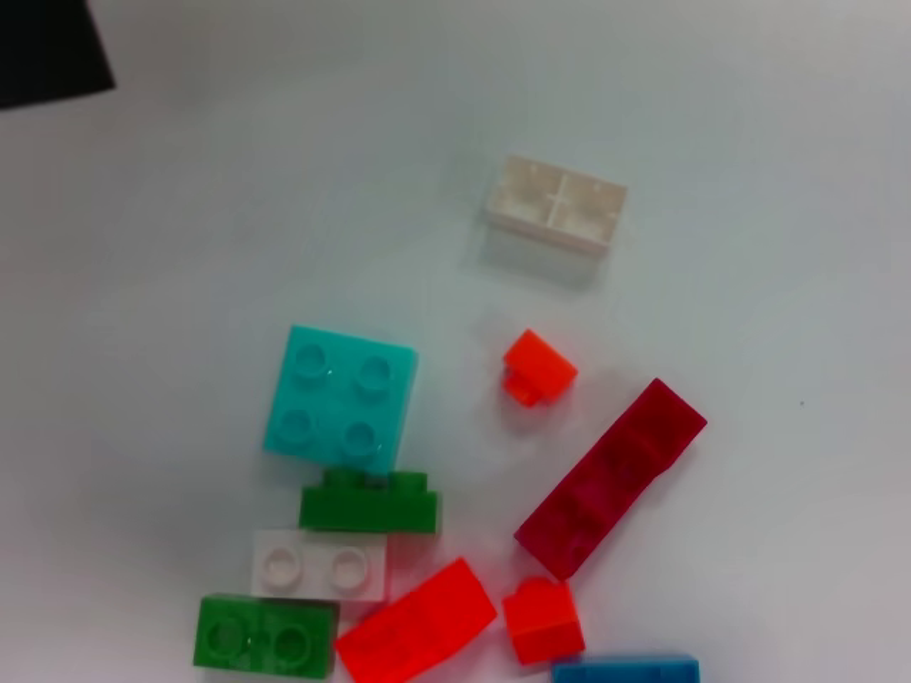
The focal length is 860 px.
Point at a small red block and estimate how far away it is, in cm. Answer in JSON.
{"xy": [540, 364], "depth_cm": 19.5}
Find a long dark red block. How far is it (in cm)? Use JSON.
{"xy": [611, 477], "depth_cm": 19.5}
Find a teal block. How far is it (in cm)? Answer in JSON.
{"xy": [343, 400], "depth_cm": 20.3}
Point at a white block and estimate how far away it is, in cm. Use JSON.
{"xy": [555, 207], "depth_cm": 20.4}
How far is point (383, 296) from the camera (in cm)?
21.5
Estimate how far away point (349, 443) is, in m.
0.201
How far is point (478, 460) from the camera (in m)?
0.207
